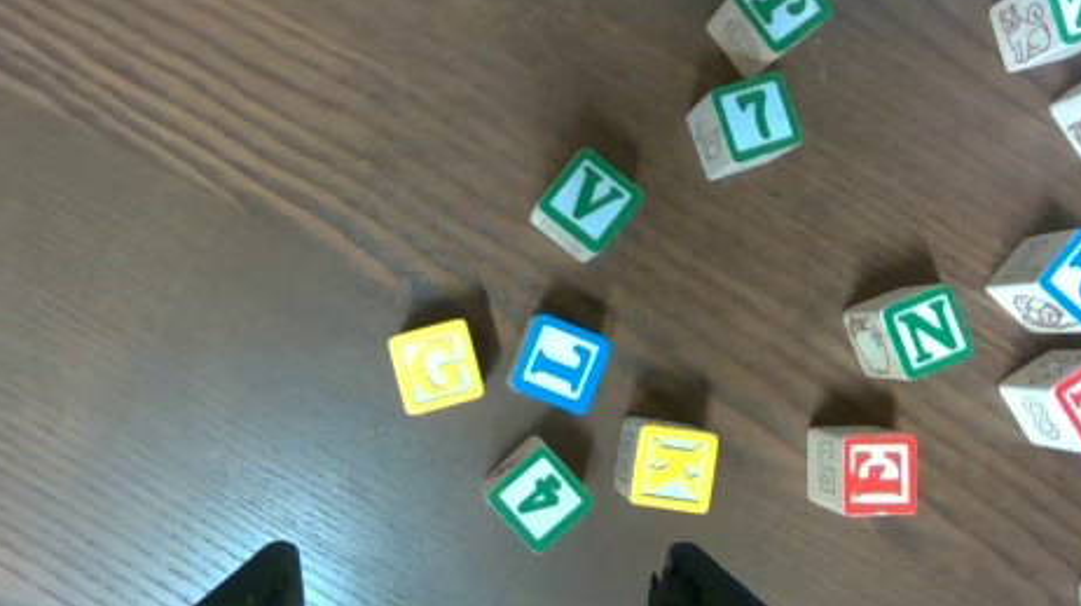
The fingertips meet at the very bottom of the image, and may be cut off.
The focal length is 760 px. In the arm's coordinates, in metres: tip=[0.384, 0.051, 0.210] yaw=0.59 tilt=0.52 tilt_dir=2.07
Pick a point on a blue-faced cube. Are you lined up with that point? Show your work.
Blue-faced cube: at (565, 354)
Where the gripper would land: (443, 431)
Error right in the image: about 0.044 m
Error up in the image: about 0.030 m
Image right, in the arm's axes = (cos(yaw), sin(yaw)) = (cos(0.59), sin(0.59)) = (0.831, 0.556)
Image up, in the arm's axes = (-sin(yaw), cos(yaw)) = (-0.556, 0.831)
Move = error right * image right + error up * image up = 0.044 * (0.831, 0.556) + 0.030 * (-0.556, 0.831) = (0.020, 0.049) m
Goal = tip + move = (0.384, 0.051) + (0.020, 0.049) = (0.404, 0.100) m
Distance to move = sqrt(0.020^2 + 0.049^2) = 0.053 m
Lined up (within 0.02 m)? 0.053 >= 0.02, so no
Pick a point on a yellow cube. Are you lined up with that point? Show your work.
Yellow cube: at (434, 361)
Where the gripper would land: (443, 431)
Error right in the image: about -0.004 m
Error up in the image: about 0.028 m
Image right, in the arm's axes = (cos(yaw), sin(yaw)) = (cos(0.59), sin(0.59)) = (0.831, 0.556)
Image up, in the arm's axes = (-sin(yaw), cos(yaw)) = (-0.556, 0.831)
Move = error right * image right + error up * image up = -0.004 * (0.831, 0.556) + 0.028 * (-0.556, 0.831) = (-0.019, 0.021) m
Goal = tip + move = (0.384, 0.051) + (-0.019, 0.021) = (0.365, 0.072) m
Distance to move = sqrt((-0.019)^2 + 0.021^2) = 0.028 m
Lined up (within 0.02 m)? 0.028 >= 0.02, so no
